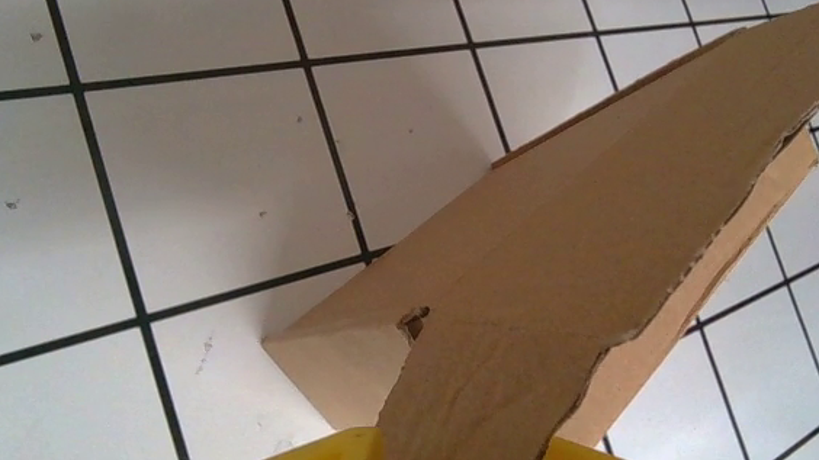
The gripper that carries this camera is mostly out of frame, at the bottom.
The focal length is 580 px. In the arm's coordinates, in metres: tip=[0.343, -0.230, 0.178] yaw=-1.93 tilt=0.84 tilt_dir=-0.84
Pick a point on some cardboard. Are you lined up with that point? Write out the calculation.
Cardboard: at (498, 372)
Where the gripper would land if it went straight down: (441, 454)
Error right in the image ~ 0.004 m
Error up in the image ~ 0.012 m
Image right, in the arm's axes = (cos(yaw), sin(yaw)) = (cos(-1.93), sin(-1.93)) = (-0.352, -0.936)
Image up, in the arm's axes = (-sin(yaw), cos(yaw)) = (0.936, -0.352)
Move = error right * image right + error up * image up = 0.004 * (-0.352, -0.936) + 0.012 * (0.936, -0.352) = (0.010, -0.008) m
Goal = tip + move = (0.343, -0.230) + (0.010, -0.008) = (0.353, -0.238) m
Distance to move = sqrt(0.010**2 + (-0.008)**2) = 0.013 m
Lined up (within 0.02 m)? 0.013 < 0.02, so yes
